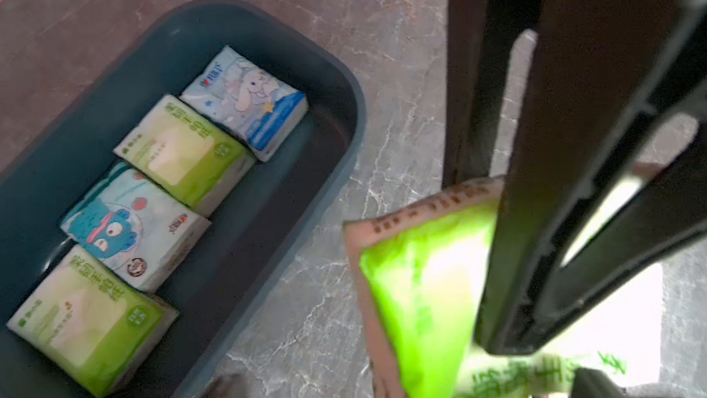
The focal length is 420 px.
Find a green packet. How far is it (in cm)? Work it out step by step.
Location: (88, 320)
Opposite edges: (42, 280), (143, 360)
Apparent size = √((143 − 42)² + (360 − 280)²) = 129 px
Actual size ≈ 7.7 cm
Depth = focal length × actual size / apparent size = 420 × 7.7 / 129 = 25.1 cm
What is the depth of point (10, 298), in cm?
26.1
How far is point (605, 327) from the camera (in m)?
0.101
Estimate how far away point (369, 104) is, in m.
0.344
